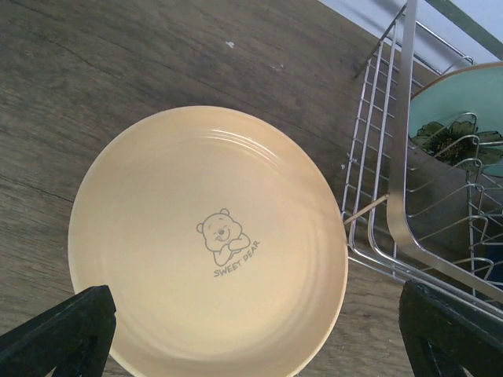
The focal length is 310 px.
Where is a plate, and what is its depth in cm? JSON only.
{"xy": [207, 220], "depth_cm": 23.2}
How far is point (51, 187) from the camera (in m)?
0.22
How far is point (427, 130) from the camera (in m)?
0.36
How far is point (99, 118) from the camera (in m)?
0.25
